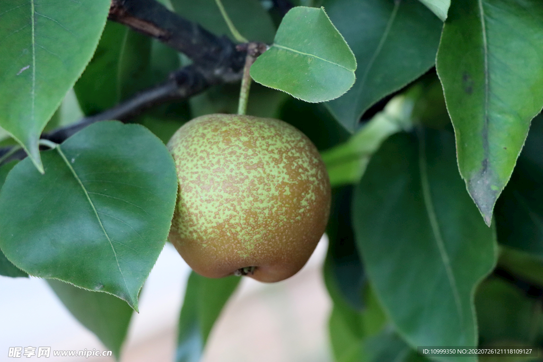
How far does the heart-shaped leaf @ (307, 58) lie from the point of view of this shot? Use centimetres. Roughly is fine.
~27cm
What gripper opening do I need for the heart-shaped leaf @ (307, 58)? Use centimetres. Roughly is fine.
~3cm
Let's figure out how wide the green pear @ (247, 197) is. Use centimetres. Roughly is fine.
~7cm
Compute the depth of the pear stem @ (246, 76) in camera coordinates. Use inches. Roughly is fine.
~12in
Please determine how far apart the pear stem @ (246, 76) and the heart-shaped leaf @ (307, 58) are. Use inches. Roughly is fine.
~2in
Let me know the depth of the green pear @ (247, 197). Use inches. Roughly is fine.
~11in
